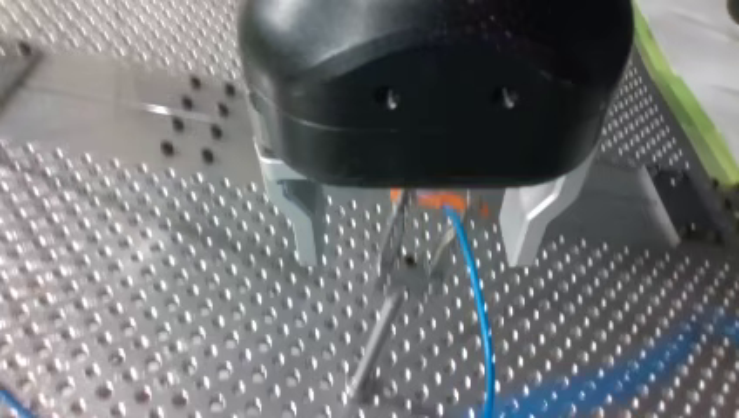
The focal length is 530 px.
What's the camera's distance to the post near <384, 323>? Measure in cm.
26.3 centimetres

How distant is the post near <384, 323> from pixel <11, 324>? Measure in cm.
21.0 centimetres

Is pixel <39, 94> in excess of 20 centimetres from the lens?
yes

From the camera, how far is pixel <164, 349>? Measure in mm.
309 millimetres

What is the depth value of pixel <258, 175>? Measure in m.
0.422 metres

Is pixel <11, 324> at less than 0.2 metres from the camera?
no

